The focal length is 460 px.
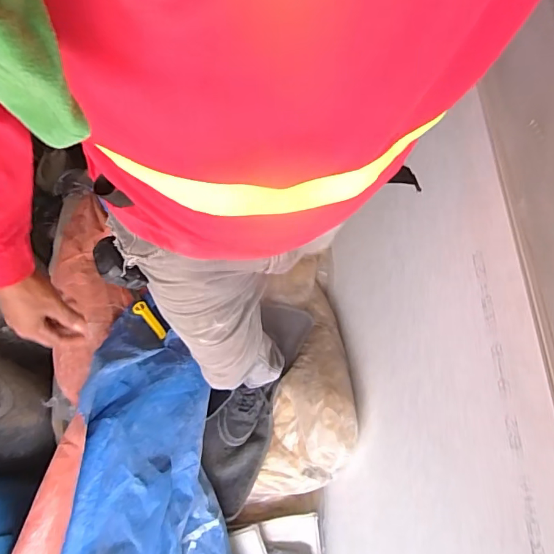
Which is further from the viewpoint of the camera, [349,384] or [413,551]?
[349,384]

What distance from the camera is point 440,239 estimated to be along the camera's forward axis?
75.6 cm

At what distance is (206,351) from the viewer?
2.417ft

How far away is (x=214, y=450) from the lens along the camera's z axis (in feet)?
4.028

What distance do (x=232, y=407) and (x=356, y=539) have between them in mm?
433

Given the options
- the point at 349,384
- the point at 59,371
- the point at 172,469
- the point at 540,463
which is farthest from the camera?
the point at 349,384

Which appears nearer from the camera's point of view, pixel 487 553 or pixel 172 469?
pixel 487 553

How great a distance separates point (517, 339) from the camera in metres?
0.516

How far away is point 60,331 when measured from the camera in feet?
1.981

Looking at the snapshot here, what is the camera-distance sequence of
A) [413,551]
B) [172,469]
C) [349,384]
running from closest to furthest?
[413,551] → [172,469] → [349,384]

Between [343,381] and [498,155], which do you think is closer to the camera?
[498,155]

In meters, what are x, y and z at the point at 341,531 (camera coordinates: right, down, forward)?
(0.167, 0.658, 1.196)

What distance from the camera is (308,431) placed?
3.645 ft

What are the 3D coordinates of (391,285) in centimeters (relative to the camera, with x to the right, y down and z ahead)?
(24.6, 1.8, 99.9)

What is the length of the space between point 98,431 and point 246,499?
1.432 ft

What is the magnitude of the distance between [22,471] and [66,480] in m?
0.273

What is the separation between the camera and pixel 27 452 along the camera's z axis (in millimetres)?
1214

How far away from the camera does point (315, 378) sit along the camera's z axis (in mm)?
1140

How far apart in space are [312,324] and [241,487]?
469mm

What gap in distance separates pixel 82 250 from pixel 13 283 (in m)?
0.674

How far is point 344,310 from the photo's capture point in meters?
1.319

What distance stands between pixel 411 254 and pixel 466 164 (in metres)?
0.245

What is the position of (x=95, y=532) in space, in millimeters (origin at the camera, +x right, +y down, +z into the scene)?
(-389, 546, 988)
